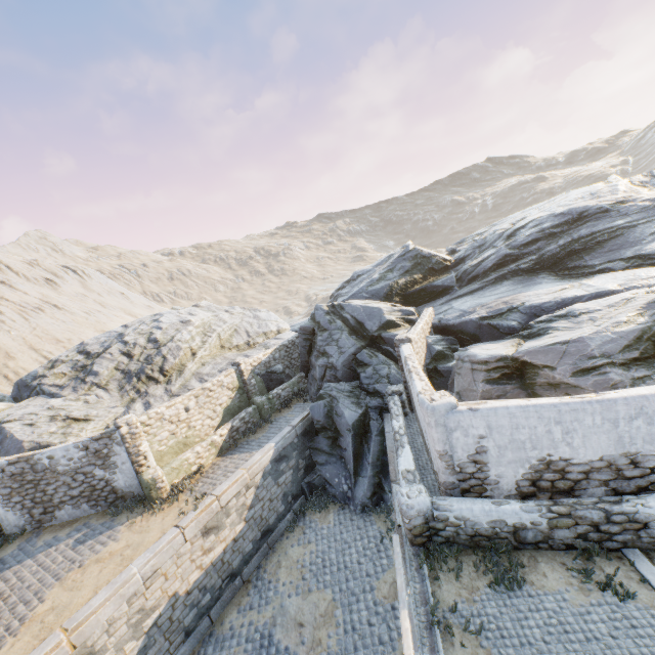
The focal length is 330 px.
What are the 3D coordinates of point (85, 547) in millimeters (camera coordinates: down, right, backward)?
(7263, -8008, -10836)

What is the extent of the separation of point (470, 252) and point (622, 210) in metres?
7.92

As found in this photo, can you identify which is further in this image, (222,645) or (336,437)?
(336,437)

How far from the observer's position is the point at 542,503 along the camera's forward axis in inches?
269

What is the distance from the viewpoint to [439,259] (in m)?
22.9

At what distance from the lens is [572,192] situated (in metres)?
20.6

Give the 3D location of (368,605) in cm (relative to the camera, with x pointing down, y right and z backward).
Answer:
(838, 125, -988)

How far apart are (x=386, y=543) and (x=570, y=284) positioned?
526 inches

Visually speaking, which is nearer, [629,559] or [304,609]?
[629,559]

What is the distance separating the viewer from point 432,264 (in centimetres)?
2270

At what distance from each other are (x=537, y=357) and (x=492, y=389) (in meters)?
1.86

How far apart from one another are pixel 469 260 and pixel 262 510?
63.0 feet

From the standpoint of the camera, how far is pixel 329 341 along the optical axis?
17156 millimetres

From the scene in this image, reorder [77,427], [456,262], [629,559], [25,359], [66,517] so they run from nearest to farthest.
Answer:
[629,559] < [66,517] < [77,427] < [456,262] < [25,359]

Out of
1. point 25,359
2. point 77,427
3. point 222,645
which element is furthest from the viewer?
point 25,359

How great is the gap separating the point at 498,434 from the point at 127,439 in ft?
40.9

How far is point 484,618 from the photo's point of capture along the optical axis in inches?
232

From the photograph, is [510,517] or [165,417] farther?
[165,417]

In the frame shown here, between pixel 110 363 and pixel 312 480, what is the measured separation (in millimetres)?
14459

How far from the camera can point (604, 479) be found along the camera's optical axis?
6.59m

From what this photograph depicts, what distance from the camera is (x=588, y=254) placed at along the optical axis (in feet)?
53.1

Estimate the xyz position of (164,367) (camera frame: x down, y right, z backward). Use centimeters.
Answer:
(244, -986, -1978)

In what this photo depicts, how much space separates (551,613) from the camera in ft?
18.7
